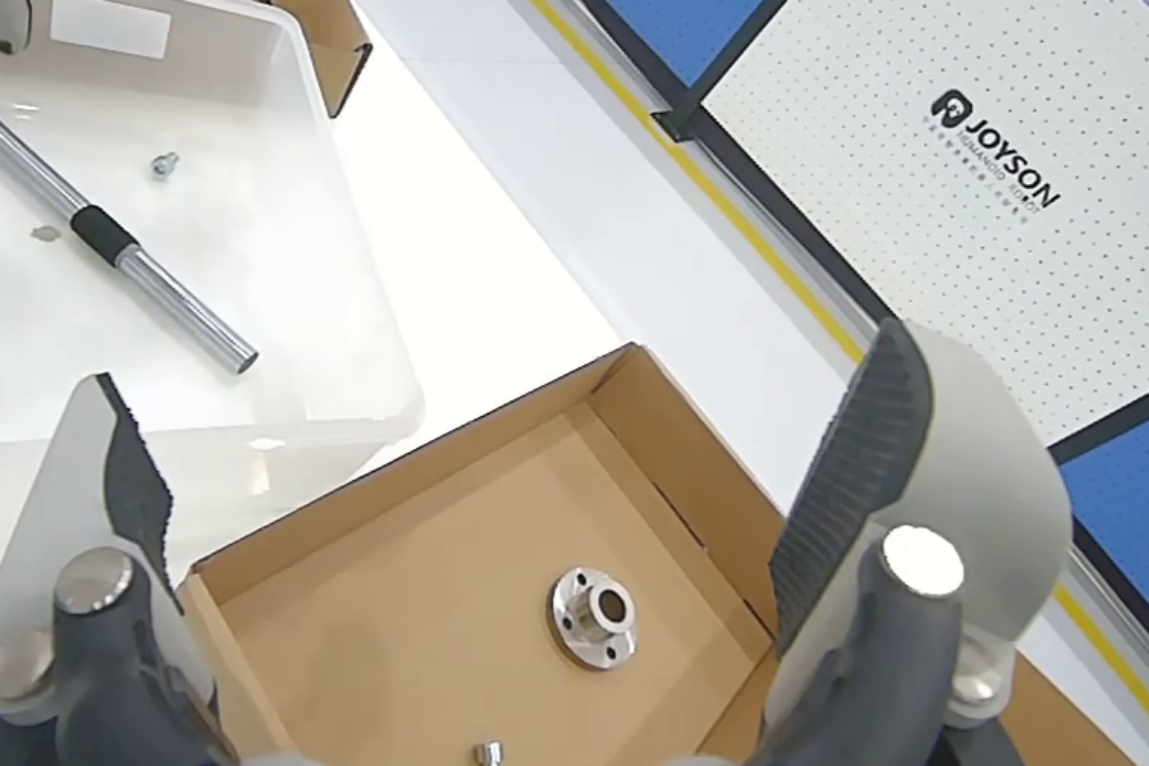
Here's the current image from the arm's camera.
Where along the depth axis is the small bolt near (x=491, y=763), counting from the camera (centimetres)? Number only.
31.3
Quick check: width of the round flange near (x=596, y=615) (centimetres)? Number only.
4.6
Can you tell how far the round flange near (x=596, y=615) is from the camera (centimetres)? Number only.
37.2
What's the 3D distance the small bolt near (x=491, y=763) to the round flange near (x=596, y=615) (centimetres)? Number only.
8.7
